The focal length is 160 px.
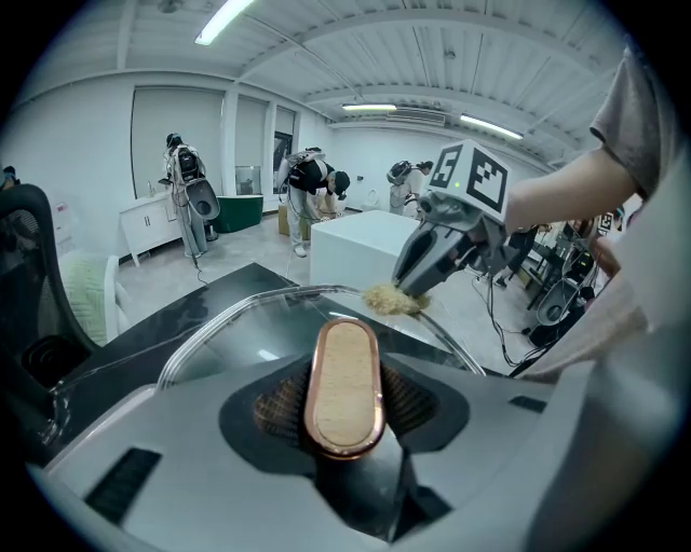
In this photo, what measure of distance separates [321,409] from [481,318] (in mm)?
1881

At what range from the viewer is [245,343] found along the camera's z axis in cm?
14.9

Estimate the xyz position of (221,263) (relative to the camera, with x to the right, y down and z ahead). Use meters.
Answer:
(-1.345, -0.123, 1.564)

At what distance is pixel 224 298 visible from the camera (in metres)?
0.193

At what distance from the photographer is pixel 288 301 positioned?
0.667 ft

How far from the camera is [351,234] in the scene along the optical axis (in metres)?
1.073

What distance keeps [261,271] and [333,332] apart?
8.28 inches

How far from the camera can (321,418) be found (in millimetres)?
63

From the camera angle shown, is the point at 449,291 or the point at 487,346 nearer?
the point at 487,346

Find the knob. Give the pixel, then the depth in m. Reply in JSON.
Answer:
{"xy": [343, 386], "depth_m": 0.077}

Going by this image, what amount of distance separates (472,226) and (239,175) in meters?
3.796

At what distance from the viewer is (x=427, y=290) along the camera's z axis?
178 millimetres

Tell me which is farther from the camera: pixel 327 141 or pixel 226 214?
pixel 327 141

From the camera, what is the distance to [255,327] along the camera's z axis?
0.543ft

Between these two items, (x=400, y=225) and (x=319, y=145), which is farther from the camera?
(x=319, y=145)

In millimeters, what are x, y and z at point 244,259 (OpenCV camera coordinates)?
(-1129, -177, 1699)

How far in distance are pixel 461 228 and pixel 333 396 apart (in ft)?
0.590

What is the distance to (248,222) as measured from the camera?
2.610m
